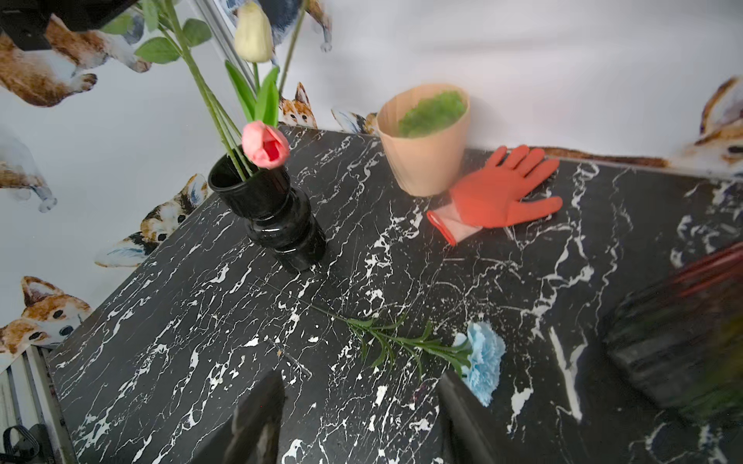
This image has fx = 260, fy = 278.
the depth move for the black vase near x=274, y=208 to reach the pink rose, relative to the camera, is closer
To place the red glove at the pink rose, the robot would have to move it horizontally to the left in the image.
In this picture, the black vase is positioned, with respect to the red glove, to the left.
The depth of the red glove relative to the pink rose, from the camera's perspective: farther.
